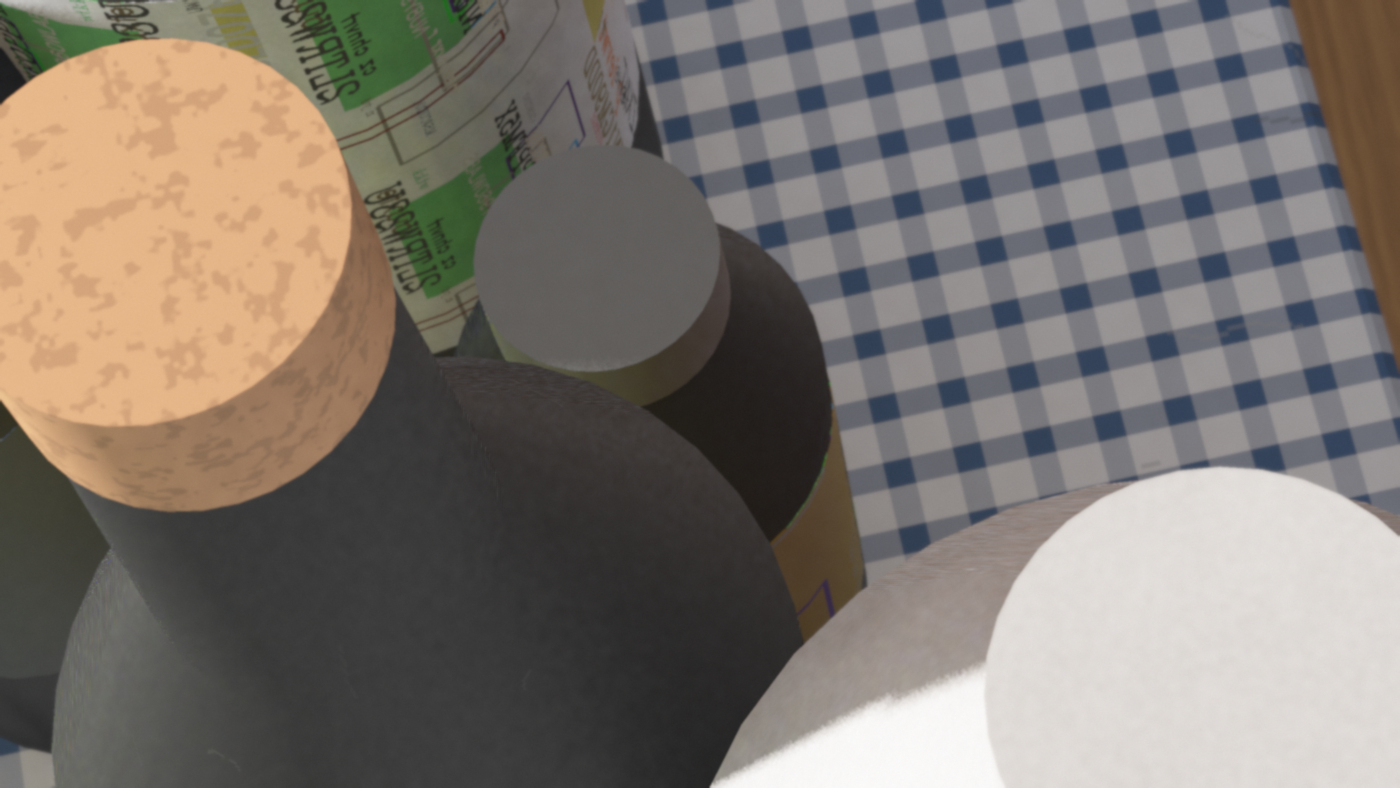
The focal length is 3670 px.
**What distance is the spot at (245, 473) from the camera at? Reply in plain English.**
The z-distance from the camera to the spot at (245, 473) is 26.4 cm.

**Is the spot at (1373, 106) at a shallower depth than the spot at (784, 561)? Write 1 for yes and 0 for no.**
0

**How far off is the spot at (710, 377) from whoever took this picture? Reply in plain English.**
The z-distance from the camera to the spot at (710, 377) is 45.5 cm.

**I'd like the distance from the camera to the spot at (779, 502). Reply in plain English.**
The photo places the spot at (779, 502) at a depth of 47.4 cm.

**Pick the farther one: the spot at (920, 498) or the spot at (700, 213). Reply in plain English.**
Between the spot at (920, 498) and the spot at (700, 213), the greater distance from the camera belongs to the spot at (920, 498).

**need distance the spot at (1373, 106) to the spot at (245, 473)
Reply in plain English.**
The 3D distance between the spot at (1373, 106) and the spot at (245, 473) comes to 126.8 cm.

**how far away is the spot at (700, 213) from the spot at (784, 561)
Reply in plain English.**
Measured in 3D, the distance from the spot at (784, 561) to the spot at (700, 213) is 6.7 cm.

